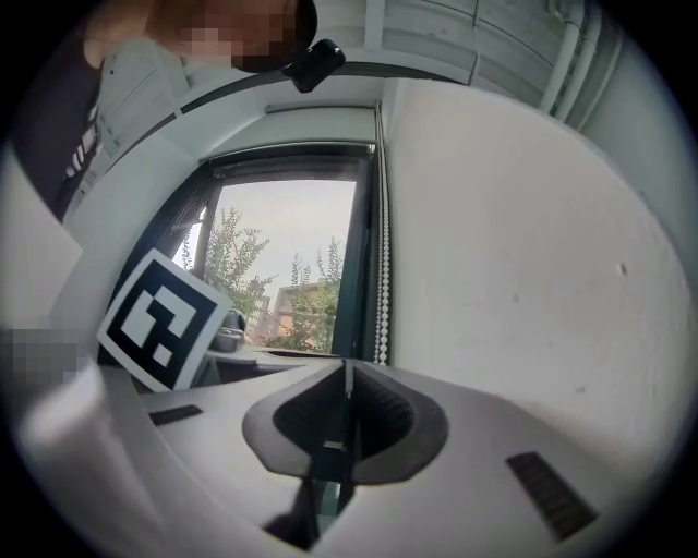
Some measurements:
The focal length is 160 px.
From the camera's viewpoint, the closer of the surface at [290, 152] and the surface at [395, 286] is the surface at [395, 286].
The 3D distance between the surface at [290, 152] and the surface at [295, 234] comes to 0.310 m.
The 3D distance between the surface at [395, 286] and the surface at [332, 129] comes to 0.676 m.
In this image, the depth of the surface at [295, 234] is roughly 0.534 m.
The surface at [401, 301] sits 0.205 m from the camera.
